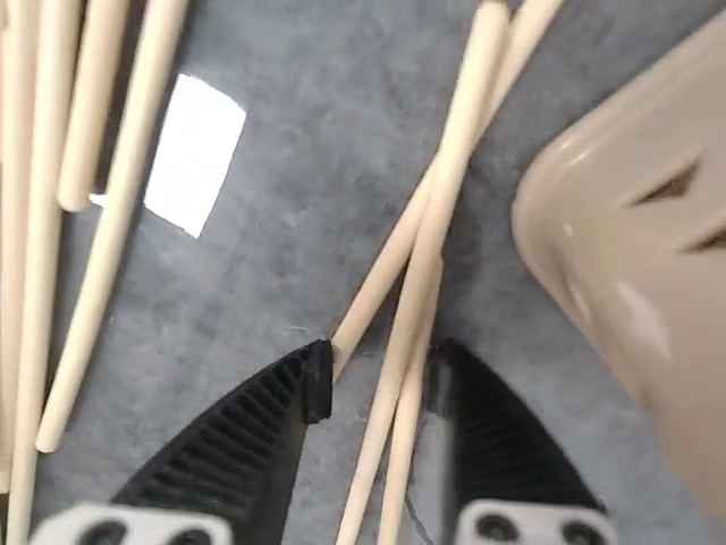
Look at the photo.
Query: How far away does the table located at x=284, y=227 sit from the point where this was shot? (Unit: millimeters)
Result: 109 millimeters.
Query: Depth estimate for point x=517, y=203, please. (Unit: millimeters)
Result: 102 millimeters.
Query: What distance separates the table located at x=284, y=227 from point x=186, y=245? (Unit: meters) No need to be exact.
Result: 0.02 meters.
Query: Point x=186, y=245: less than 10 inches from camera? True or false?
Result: True.
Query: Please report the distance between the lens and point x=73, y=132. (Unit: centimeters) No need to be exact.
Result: 10 centimeters.
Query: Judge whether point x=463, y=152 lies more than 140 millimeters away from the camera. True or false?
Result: False.
